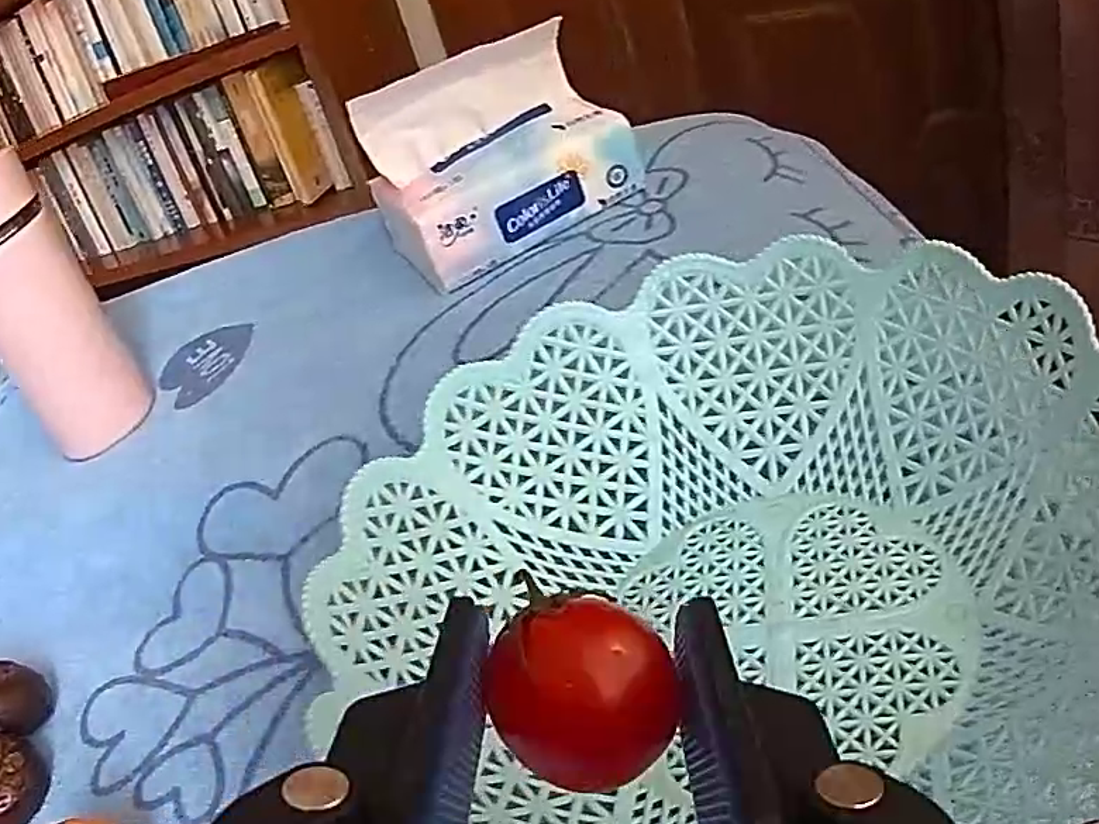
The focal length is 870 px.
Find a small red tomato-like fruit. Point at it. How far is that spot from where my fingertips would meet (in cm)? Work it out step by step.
Where the fingertips would meet: at (581, 648), depth ≈ 12.9 cm
Small red tomato-like fruit: at (579, 683), depth ≈ 11.1 cm
Forward = object depth - fingertip depth = 11.1 - 12.9 = -1.8 cm
Right of the fingertips ≈ 0.0 cm
Down from the fingertips ≈ 0.0 cm
Distance = √(forward² + right² + down²) = √((-1.8)² + 0.0² + 0.0²) = 1.8 cm
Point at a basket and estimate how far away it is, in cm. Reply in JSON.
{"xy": [947, 519], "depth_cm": 22.9}
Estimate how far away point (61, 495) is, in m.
0.390
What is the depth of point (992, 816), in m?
0.148
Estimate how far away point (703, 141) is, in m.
0.490
